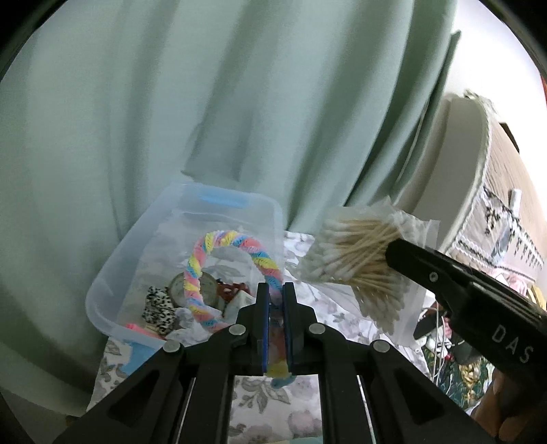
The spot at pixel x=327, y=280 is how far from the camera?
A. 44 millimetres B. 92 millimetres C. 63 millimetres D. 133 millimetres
D

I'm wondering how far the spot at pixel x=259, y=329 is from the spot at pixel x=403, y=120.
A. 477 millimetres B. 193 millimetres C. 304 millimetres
A

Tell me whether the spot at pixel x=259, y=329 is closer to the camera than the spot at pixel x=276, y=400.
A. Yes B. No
A

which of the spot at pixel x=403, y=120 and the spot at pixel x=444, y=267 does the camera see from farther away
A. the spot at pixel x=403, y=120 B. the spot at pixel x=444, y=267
A

